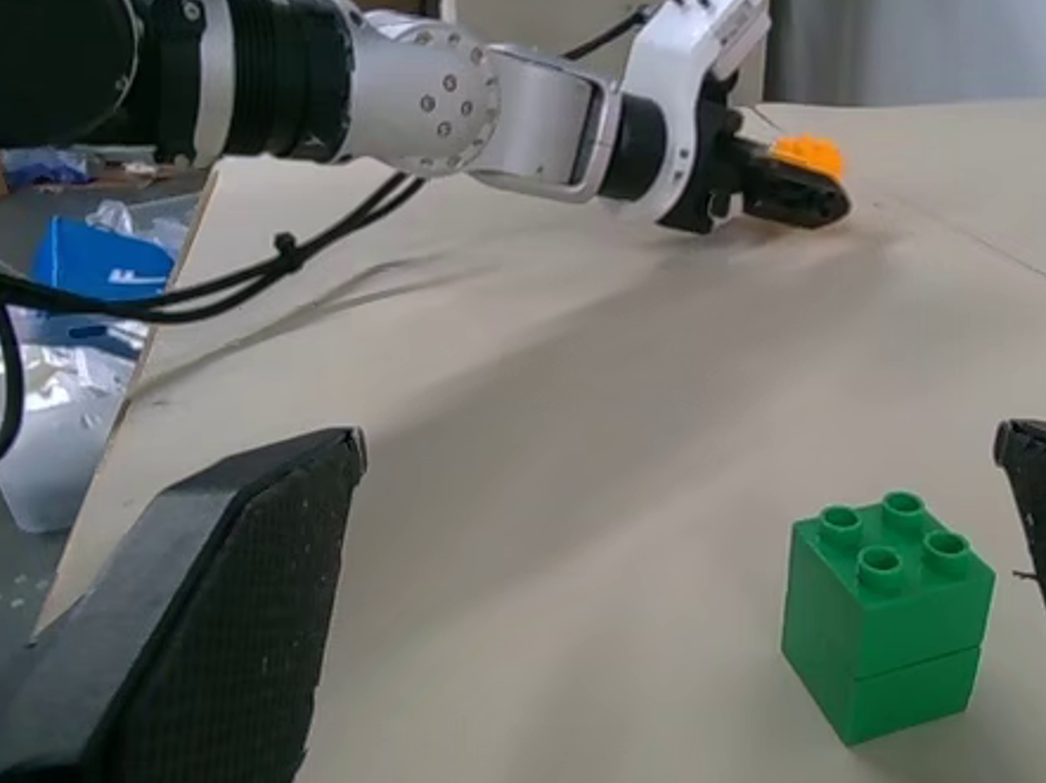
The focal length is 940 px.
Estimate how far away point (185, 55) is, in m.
0.288
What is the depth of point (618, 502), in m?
0.288
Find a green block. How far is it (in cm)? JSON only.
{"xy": [888, 594], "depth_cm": 19.5}
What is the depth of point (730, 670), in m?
0.230
